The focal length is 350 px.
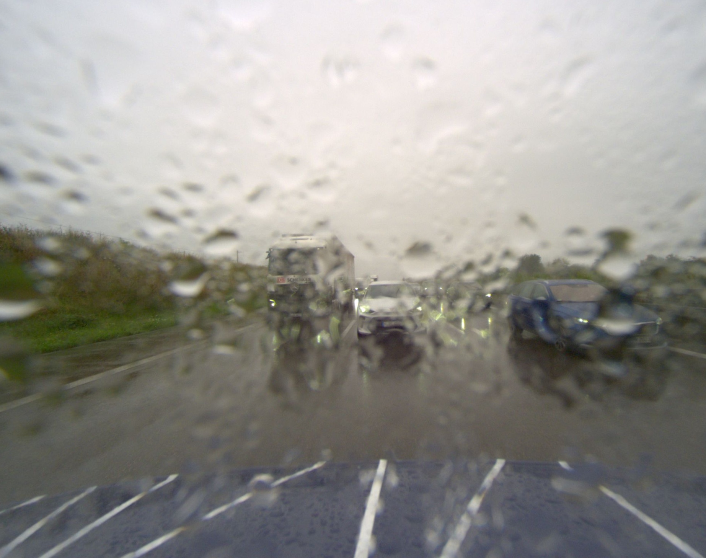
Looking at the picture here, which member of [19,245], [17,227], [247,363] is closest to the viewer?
[247,363]

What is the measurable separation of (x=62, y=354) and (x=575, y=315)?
12867 mm

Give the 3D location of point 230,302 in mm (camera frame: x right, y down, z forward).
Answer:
(-9308, 1843, 28029)

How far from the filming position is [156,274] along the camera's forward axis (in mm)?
22956

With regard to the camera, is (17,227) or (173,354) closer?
(173,354)

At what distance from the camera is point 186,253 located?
3252cm

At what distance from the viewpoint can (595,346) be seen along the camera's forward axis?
5877 mm

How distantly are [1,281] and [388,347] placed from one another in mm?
15522

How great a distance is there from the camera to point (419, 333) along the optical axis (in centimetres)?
907

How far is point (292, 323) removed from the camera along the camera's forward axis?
1448 centimetres

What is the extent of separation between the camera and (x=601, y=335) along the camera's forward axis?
230 inches

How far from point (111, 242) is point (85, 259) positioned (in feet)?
19.9

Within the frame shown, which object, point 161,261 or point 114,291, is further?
point 161,261

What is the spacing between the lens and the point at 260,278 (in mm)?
40428

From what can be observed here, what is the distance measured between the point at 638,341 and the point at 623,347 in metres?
0.30

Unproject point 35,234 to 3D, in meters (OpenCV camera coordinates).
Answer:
(-16.66, -2.34, 20.23)

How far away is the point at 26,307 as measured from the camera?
13.5 meters

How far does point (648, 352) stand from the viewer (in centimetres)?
572

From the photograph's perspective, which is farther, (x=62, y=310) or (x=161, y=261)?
(x=161, y=261)

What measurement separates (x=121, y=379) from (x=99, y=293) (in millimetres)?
12793

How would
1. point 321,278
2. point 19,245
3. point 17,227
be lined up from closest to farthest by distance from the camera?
point 321,278
point 19,245
point 17,227

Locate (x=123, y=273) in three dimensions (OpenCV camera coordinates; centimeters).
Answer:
(-1264, -27, 2075)

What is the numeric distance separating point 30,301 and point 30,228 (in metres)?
8.65
